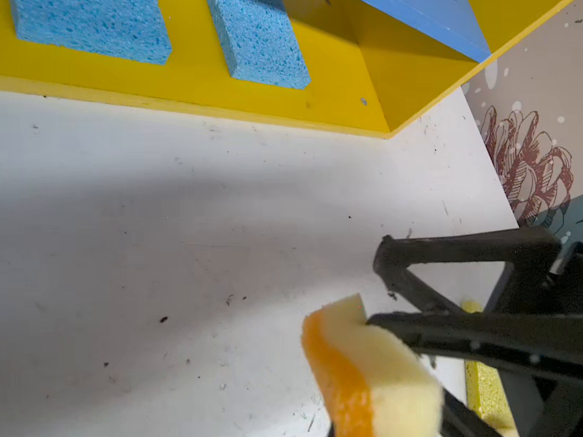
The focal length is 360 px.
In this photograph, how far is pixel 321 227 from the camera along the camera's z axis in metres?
0.314

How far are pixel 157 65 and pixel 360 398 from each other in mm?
264

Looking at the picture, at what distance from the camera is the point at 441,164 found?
1.569ft

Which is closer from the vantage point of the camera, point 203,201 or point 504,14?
point 203,201

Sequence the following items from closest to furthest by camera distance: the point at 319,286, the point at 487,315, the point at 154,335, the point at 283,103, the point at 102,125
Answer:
the point at 487,315
the point at 154,335
the point at 102,125
the point at 319,286
the point at 283,103

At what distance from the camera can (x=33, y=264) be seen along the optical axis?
0.205 meters

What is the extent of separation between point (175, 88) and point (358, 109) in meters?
0.194

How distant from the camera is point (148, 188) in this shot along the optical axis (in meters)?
0.249

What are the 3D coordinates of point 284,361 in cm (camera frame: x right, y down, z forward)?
(-0.2, 9.2, 25.2)

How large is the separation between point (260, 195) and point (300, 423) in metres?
0.156

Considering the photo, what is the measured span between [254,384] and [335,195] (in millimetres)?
169

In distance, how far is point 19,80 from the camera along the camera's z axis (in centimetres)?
22.5

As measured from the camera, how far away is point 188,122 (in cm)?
28.3

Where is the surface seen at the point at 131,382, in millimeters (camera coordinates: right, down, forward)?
(-80, 80, 206)

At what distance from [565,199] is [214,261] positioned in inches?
24.18

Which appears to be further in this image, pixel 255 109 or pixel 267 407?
pixel 255 109

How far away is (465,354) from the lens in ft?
0.313

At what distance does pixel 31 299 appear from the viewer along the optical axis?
0.200m

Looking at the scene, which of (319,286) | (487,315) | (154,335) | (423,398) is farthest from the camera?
(319,286)

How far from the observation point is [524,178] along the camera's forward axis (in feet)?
2.001

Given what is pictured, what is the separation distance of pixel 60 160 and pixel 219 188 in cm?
8.9

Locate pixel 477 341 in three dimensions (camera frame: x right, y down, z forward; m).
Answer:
(0.053, 0.033, 0.093)

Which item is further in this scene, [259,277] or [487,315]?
[259,277]
